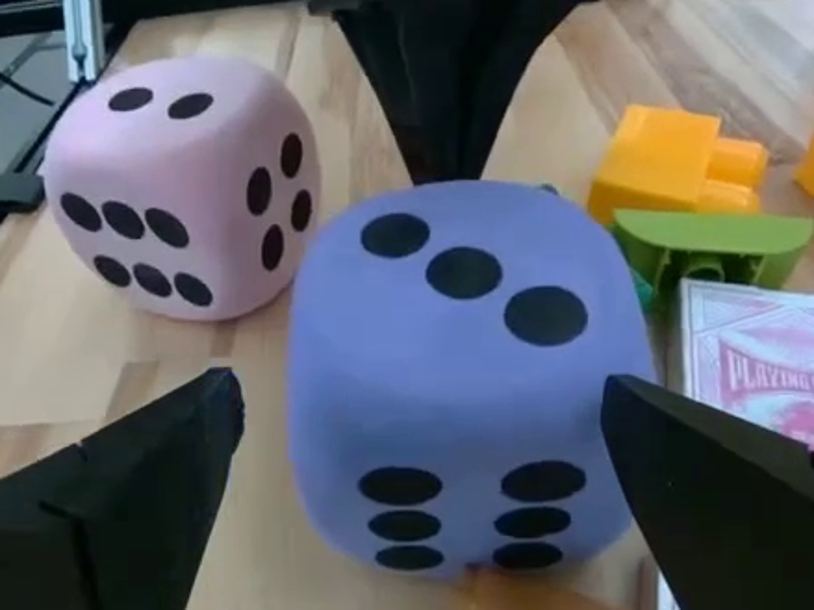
Question: Is the die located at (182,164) wider than 40mm in width?
Answer: Yes

Question: Horizontally speaking, does the die need to move left or right to be in the middle of the image?
Answer: Right

